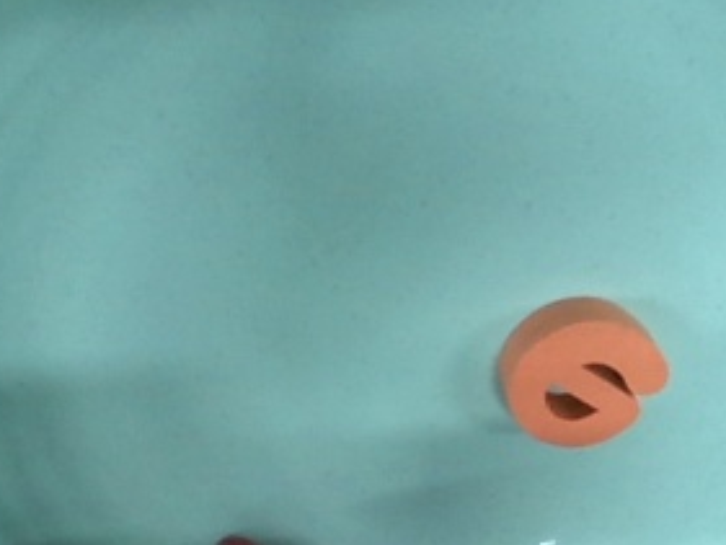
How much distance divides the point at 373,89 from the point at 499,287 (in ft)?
0.129

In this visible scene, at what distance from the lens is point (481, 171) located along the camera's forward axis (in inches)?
5.97

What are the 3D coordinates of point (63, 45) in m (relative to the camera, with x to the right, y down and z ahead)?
(-0.039, -0.030, 0.131)

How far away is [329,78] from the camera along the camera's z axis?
0.468 ft

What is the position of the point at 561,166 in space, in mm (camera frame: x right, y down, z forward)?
(30, -16, 152)

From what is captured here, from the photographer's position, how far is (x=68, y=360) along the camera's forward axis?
0.160 meters

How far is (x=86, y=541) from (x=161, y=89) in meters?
0.084

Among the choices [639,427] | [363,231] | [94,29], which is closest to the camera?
[94,29]

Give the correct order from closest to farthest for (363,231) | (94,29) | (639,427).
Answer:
(94,29)
(363,231)
(639,427)

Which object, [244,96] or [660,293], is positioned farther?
[660,293]

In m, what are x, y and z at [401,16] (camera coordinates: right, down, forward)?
(0.005, -0.035, 0.139)

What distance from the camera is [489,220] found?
0.511 feet

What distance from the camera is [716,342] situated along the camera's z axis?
16.9cm

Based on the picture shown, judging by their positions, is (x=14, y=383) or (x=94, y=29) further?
(x=14, y=383)

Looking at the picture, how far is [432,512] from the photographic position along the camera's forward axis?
0.597ft

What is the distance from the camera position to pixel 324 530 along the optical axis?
182mm

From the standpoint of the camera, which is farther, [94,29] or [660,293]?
[660,293]

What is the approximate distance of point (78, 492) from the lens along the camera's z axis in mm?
172

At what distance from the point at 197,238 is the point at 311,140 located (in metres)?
0.023

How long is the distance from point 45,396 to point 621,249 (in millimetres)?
96

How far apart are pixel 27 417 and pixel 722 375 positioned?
0.385 ft

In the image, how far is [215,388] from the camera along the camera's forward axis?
16.6 centimetres
